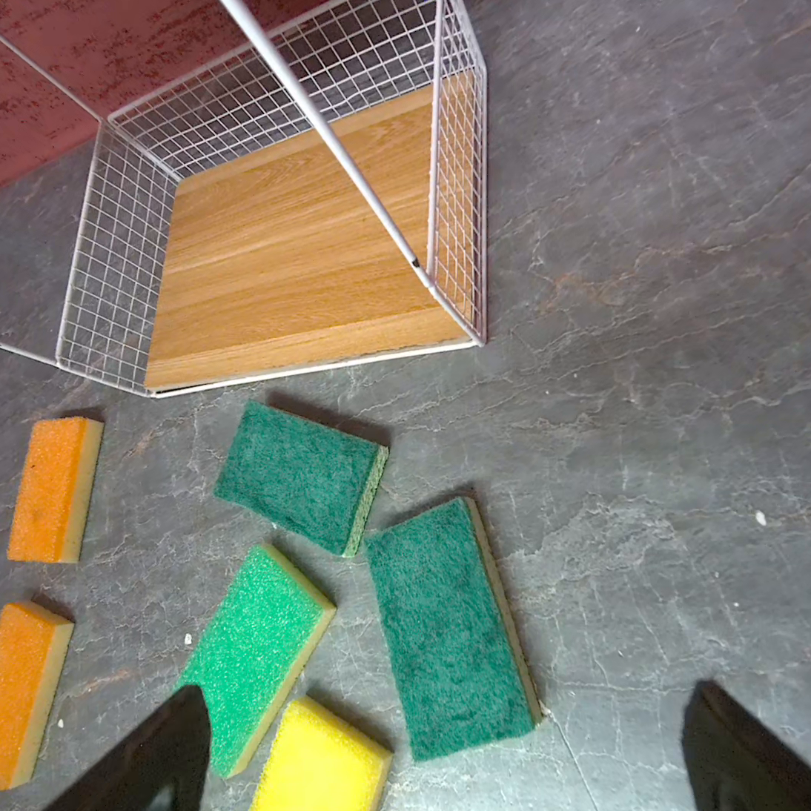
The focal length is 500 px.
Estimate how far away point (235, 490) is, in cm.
34.6
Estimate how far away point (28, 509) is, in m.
0.435
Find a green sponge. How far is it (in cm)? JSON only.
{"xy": [455, 650], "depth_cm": 26.4}
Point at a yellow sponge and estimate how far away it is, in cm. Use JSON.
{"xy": [326, 770], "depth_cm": 27.9}
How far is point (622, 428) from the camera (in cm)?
27.4
